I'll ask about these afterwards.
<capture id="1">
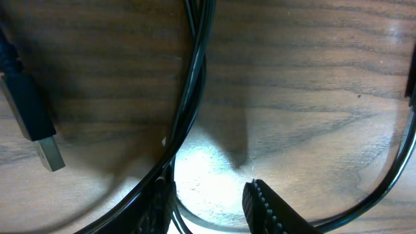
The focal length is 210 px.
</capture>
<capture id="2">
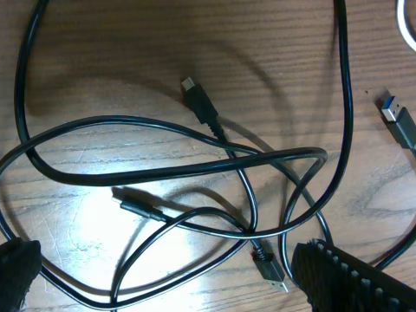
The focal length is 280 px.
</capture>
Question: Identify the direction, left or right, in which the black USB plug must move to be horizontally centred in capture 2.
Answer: Left

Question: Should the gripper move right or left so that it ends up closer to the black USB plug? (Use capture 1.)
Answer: Left

